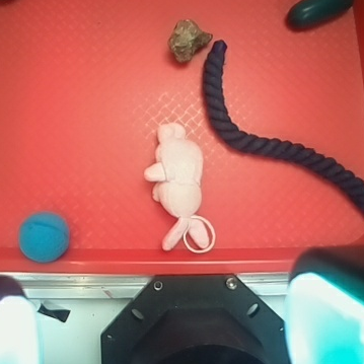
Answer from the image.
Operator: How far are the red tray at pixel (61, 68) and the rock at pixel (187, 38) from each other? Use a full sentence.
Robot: The distance separating the red tray at pixel (61, 68) and the rock at pixel (187, 38) is roughly 12.0 centimeters.
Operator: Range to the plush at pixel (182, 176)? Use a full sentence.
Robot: In camera coordinates, the plush at pixel (182, 176) has a depth of 26.4 centimeters.
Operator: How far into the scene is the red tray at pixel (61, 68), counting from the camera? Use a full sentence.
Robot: The z-distance from the camera to the red tray at pixel (61, 68) is 29.8 centimeters.
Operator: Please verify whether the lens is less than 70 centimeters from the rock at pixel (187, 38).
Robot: yep
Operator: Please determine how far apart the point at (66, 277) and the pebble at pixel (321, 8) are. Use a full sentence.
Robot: Going straight from the point at (66, 277) to the pebble at pixel (321, 8) covers 33.0 centimeters.
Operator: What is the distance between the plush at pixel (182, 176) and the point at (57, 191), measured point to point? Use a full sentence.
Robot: From the plush at pixel (182, 176) to the point at (57, 191) it is 11.6 centimeters.
